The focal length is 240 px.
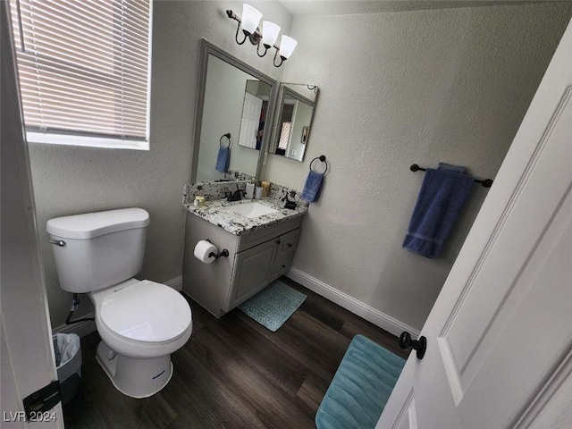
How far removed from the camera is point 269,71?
205 centimetres

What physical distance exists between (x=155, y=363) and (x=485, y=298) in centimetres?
146

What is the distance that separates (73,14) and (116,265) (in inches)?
46.9

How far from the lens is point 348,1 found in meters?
1.66

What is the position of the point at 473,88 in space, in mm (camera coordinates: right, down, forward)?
(1185, -800, 1506)

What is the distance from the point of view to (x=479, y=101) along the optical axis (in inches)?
59.0

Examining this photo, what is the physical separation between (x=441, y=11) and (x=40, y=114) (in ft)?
7.59

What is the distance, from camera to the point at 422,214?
1727 millimetres

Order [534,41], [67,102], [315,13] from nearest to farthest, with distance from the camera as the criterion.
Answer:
[67,102], [534,41], [315,13]

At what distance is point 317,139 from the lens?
2.12 meters

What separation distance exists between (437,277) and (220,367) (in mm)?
1636

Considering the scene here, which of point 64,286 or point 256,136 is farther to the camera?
point 256,136

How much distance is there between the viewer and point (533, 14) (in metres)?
1.33

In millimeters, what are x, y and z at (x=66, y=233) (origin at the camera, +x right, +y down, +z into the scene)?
(-1037, 91, 1125)

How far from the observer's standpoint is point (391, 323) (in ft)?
6.61

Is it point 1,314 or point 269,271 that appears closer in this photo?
point 1,314

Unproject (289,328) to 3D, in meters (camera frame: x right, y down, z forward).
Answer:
(0.02, 0.90, 1.88)

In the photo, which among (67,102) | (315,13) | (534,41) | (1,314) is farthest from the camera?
(315,13)

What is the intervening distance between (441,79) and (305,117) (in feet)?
3.34

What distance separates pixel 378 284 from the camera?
2.03 metres

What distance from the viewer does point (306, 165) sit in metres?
2.22

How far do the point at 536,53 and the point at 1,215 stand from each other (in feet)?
7.39

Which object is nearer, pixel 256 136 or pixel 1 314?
pixel 1 314
